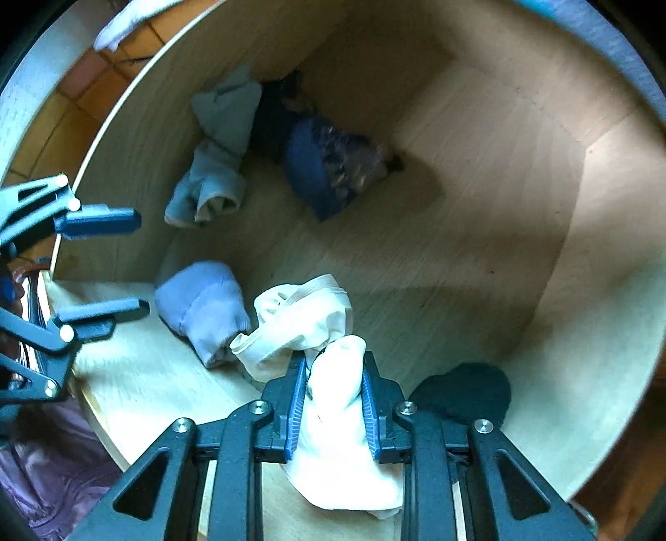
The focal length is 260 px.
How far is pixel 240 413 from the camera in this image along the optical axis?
0.073m

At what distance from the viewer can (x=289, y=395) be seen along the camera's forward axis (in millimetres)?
86

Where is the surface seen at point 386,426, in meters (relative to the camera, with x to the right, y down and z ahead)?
(0.018, 0.044, 0.072)

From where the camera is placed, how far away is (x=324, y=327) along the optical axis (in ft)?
0.373

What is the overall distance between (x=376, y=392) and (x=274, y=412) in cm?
3.8

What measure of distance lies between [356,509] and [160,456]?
0.070 metres

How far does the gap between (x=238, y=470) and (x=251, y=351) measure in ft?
0.235

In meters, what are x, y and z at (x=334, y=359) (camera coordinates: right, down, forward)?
(0.002, 0.030, 0.108)

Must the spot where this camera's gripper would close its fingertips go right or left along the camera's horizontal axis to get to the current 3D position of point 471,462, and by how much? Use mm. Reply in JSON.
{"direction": "right", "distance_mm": 42}

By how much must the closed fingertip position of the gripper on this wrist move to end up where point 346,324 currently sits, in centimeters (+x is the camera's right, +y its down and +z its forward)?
(0.7, -1.9, -0.6)

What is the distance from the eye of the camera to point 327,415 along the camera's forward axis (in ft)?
0.296

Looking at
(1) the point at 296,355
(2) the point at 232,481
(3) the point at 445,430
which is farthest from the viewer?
(1) the point at 296,355

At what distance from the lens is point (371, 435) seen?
7.4cm

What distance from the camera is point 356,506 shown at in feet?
0.223

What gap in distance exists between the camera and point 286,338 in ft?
0.368

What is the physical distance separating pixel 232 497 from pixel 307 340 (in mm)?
76

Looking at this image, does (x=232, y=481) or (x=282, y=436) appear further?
(x=282, y=436)

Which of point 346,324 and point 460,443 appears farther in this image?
point 346,324

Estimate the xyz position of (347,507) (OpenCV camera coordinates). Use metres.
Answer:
(0.006, 0.080, 0.069)

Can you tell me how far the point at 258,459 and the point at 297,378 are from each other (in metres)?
0.038

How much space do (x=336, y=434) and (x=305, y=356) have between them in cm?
4.1

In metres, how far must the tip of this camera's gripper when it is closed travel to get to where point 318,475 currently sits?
0.062

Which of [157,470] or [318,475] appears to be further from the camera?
[318,475]

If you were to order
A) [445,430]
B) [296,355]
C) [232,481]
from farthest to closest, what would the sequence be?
[296,355] > [445,430] > [232,481]

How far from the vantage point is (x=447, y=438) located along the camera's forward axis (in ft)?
0.210

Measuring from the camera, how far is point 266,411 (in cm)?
7.5
